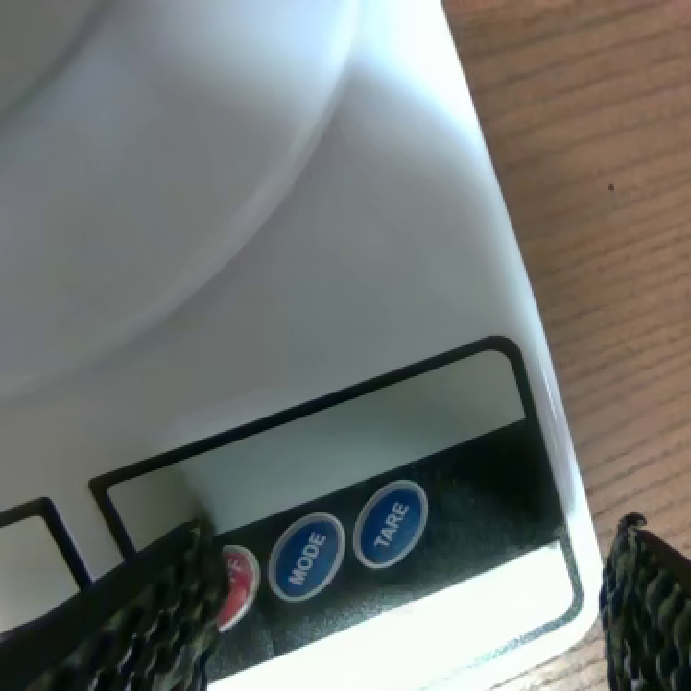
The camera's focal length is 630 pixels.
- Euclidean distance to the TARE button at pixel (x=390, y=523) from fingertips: 8 millimetres
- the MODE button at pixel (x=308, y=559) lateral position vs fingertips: 16 millimetres to the left
